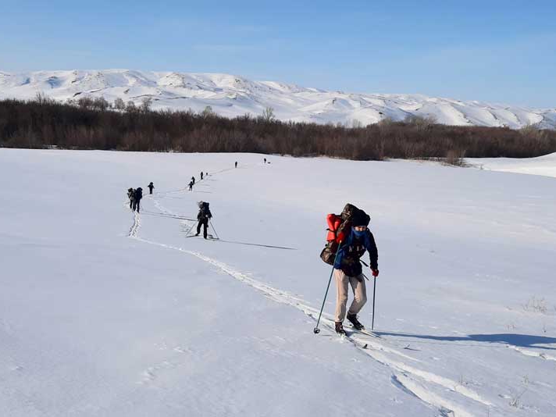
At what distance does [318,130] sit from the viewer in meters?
75.2

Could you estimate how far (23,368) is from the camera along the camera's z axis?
316cm

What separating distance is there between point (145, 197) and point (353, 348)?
21166 millimetres

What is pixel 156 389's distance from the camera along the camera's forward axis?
3176mm

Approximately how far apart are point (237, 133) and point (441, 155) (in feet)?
96.6

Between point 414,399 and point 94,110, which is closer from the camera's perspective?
point 414,399

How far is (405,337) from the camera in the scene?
5330 mm

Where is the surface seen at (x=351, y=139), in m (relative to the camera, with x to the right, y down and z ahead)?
(10.43, -9.77, 64.11)

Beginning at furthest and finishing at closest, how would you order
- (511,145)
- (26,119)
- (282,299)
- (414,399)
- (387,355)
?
(511,145) → (26,119) → (282,299) → (387,355) → (414,399)

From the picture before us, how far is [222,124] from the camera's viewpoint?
7398 cm

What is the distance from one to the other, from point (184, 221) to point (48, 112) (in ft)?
201

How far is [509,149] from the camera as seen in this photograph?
7621cm

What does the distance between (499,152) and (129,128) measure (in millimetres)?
59013

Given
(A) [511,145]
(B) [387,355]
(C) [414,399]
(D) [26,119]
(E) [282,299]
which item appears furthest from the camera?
(A) [511,145]

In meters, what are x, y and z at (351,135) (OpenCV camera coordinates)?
(11.47, -11.47, 71.26)

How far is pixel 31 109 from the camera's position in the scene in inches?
2601

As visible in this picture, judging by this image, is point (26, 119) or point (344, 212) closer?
point (344, 212)

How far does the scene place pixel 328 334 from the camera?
5.10 m

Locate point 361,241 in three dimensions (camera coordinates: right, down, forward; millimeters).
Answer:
(935, 373, 5104)

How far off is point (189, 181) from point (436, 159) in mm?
39947

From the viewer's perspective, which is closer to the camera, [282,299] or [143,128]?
[282,299]

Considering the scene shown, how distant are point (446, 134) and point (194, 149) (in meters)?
42.7

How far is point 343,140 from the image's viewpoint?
211 feet
